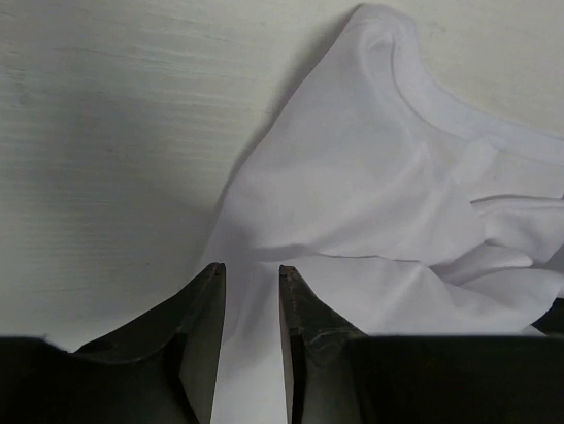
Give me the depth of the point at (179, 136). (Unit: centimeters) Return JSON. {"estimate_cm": 14.4}
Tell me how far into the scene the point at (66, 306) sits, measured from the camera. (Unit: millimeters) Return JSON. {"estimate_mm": 164}
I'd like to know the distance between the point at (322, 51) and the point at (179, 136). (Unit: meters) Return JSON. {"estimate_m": 0.059}
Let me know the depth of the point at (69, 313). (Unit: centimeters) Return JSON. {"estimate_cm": 16.7}
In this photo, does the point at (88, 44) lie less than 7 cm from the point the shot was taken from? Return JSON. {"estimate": false}
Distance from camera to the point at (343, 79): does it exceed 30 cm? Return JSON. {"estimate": false}
